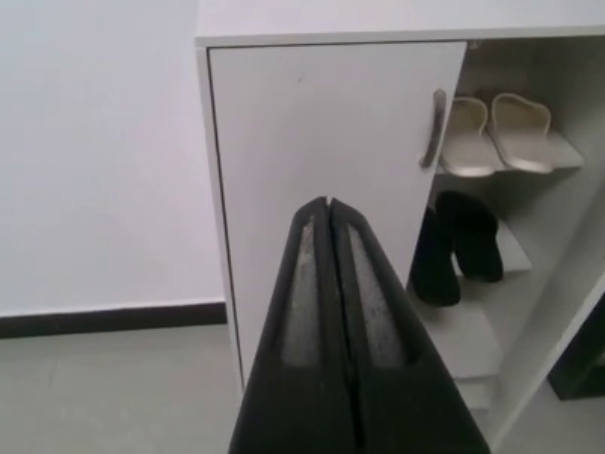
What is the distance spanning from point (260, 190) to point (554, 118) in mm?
452

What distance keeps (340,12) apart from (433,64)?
0.093 meters

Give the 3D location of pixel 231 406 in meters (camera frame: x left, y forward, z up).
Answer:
(0.135, 0.928, -0.341)

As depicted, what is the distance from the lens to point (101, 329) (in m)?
1.016

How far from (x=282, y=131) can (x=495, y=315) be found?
0.620m

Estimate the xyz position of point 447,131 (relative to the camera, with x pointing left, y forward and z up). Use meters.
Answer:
(-0.184, 0.639, 0.121)

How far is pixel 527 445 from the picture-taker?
35.75 inches

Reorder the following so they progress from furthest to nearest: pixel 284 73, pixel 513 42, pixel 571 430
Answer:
pixel 571 430, pixel 513 42, pixel 284 73

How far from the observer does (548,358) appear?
748 mm

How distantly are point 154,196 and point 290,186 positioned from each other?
0.391 meters

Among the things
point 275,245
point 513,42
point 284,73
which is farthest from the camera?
point 513,42

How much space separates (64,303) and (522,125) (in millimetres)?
871

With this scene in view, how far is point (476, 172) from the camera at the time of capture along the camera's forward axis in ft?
1.927

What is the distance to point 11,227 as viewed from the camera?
0.822 m

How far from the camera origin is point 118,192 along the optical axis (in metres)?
0.802

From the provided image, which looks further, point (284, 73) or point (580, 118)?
point (580, 118)

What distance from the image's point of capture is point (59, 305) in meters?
0.967

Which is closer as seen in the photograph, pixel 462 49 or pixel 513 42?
pixel 462 49

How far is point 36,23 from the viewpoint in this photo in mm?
612

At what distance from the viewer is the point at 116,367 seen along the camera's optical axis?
97.3cm

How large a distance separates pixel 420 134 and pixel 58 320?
32.86 inches

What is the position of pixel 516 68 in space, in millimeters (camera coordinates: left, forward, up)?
(-322, 755, 238)

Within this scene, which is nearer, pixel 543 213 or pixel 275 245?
pixel 275 245
